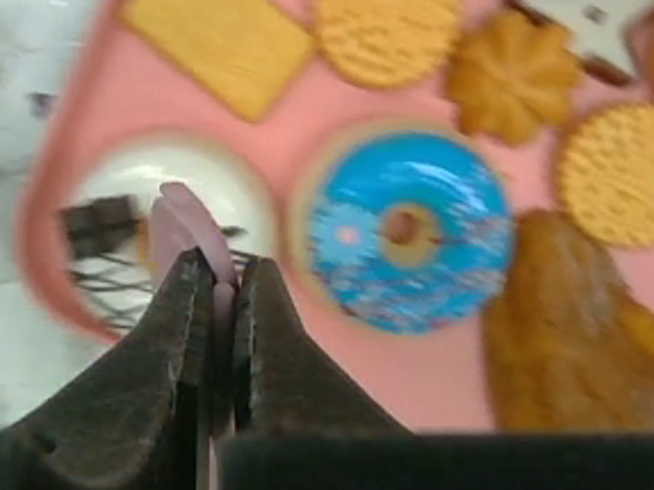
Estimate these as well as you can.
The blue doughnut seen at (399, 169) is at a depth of 10.6in.
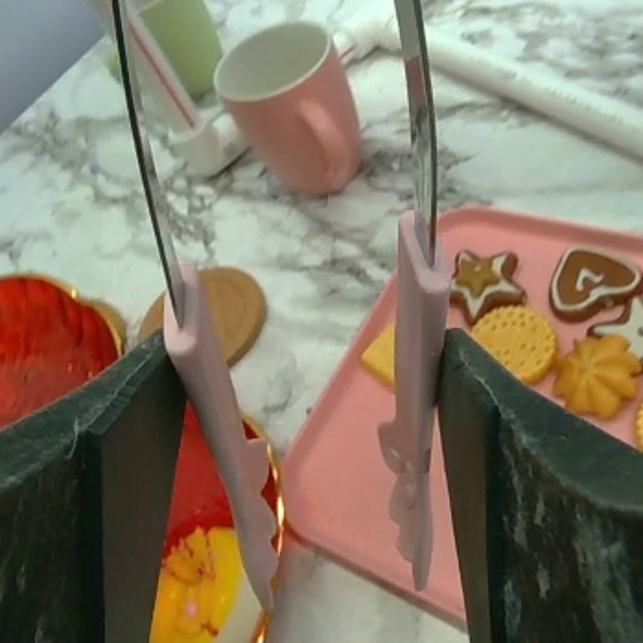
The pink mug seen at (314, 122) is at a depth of 17.1in.
